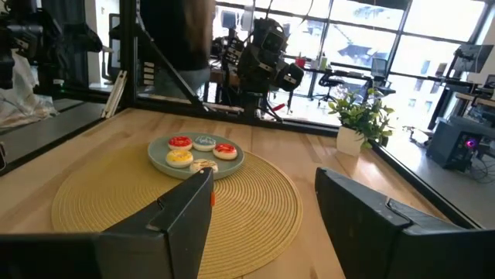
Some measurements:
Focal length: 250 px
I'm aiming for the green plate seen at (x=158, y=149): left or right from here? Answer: Pretty sure it's left.
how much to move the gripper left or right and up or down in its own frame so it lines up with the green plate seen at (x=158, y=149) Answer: Shift 18.3 cm left and 13.8 cm down.
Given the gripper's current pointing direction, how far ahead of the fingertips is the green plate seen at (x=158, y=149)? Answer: Estimated 35.8 cm.
